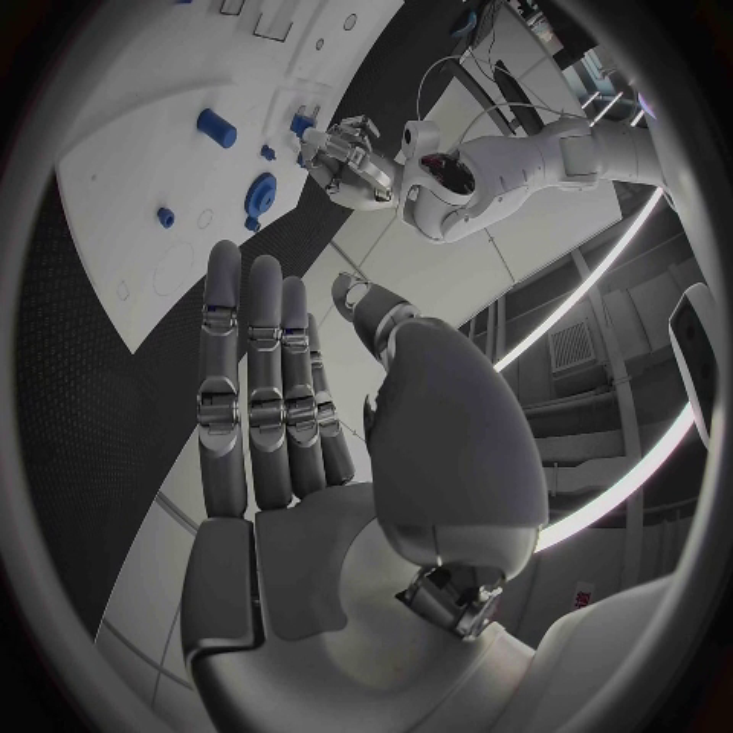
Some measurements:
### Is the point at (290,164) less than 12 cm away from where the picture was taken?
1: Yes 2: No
2: No

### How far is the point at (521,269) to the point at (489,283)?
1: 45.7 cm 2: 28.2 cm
2: 28.2 cm

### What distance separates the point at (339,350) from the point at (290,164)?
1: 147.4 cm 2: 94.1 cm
1: 147.4 cm

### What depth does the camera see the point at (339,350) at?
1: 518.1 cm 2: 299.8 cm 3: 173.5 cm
3: 173.5 cm

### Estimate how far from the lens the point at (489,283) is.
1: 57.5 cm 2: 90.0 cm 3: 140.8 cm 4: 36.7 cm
3: 140.8 cm

